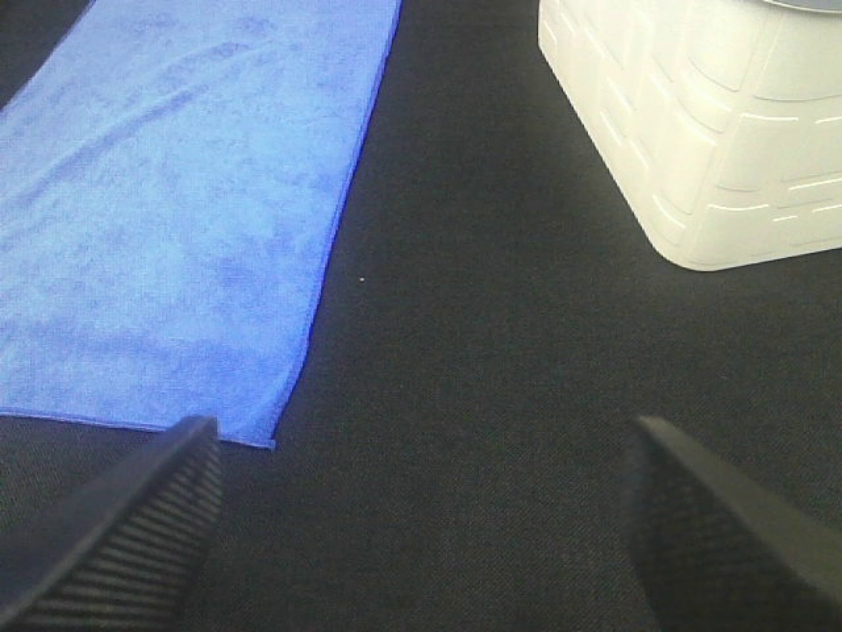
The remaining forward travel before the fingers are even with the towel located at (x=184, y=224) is 386 millimeters.
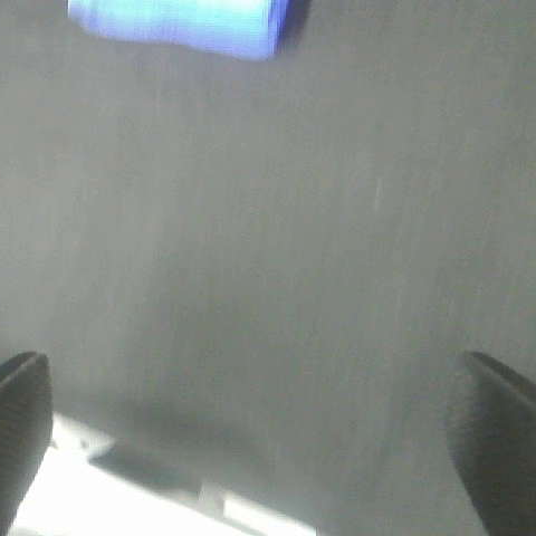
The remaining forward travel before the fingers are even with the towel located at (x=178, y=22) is 374 millimeters.
